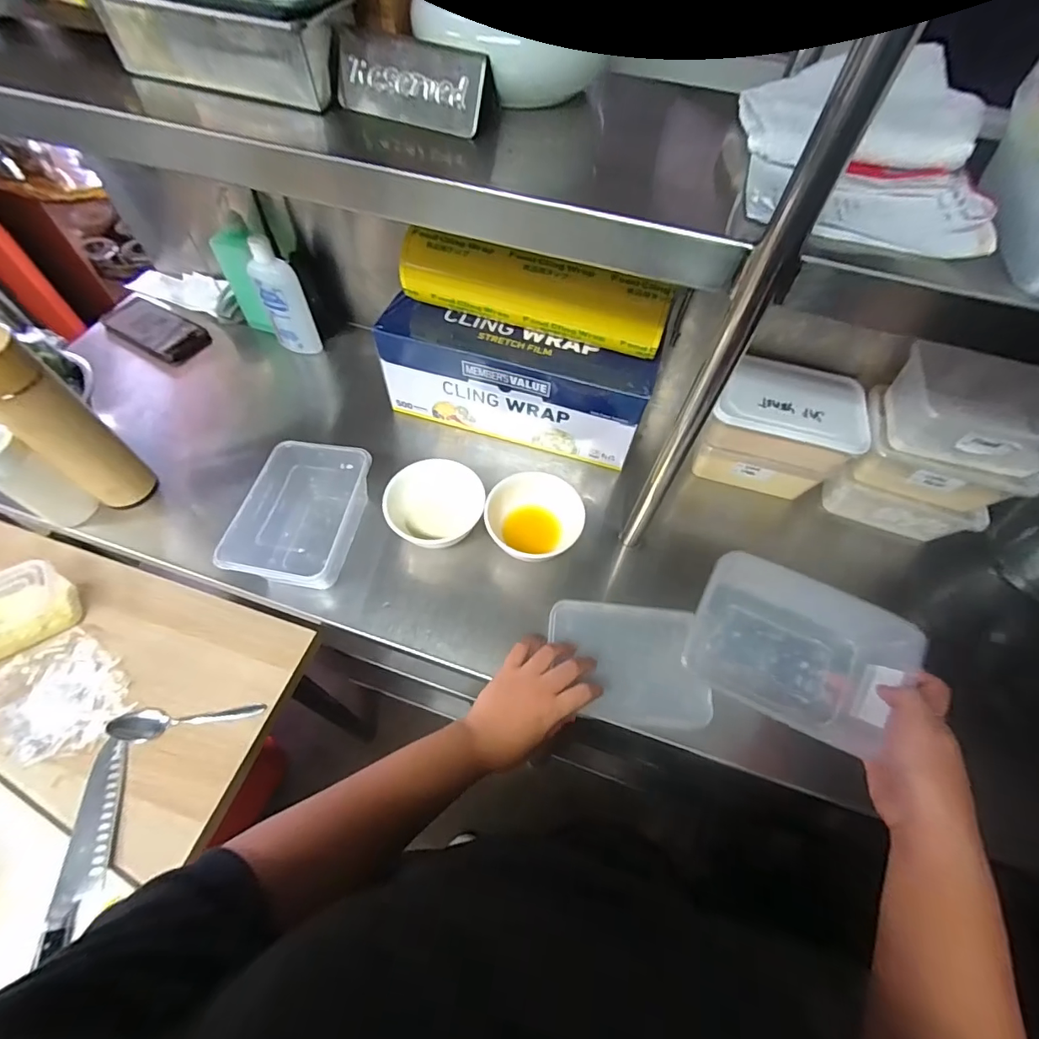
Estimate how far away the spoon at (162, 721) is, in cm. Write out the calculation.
Edge pixels: (106, 733), (265, 705)
Actual size parallel to the image plane ≈ 20.8 cm
Size in pixels = √((265 - 106)² + (733 - 705)²) = 161 px
Focal length ≈ 480 px
Distance from the camera = focal length × actual size / size in pixels = 480 × 20.8 / 161 = 62.0 cm
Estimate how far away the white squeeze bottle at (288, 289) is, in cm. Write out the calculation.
Edge pixels: (256, 236), (307, 355)
Actual size parallel to the image plane ≈ 18.8 cm
Size in pixels = √((307 - 256)² + (355 - 236)²) = 129 px
Distance from the camera = focal length × actual size / size in pixels = 480 × 18.8 / 129 = 70.0 cm
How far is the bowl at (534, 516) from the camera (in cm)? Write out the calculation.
Edge pixels: (483, 516), (585, 516)
Actual size parallel to the image plane ≈ 12.5 cm
Size in pixels = 585 - 483 = 102 px
Distance from the camera = focal length × actual size / size in pixels = 480 × 12.5 / 102 = 58.8 cm
